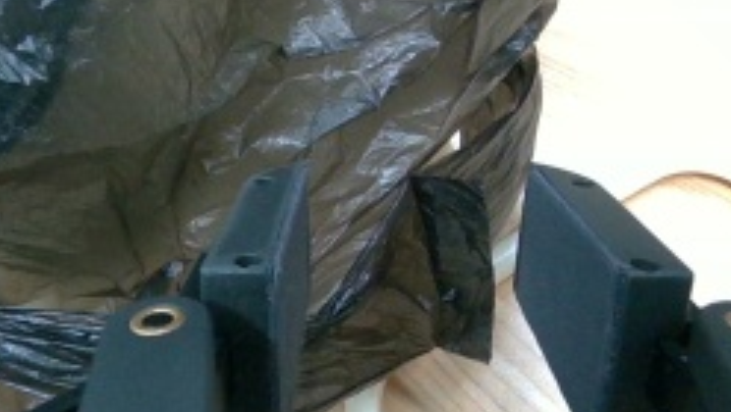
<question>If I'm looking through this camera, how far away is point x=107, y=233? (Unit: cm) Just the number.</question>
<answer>12</answer>
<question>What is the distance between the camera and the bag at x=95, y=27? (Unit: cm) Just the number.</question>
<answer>10</answer>
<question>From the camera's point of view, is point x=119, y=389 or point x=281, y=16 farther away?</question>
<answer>point x=281, y=16</answer>
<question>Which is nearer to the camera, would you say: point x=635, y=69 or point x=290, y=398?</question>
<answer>point x=290, y=398</answer>
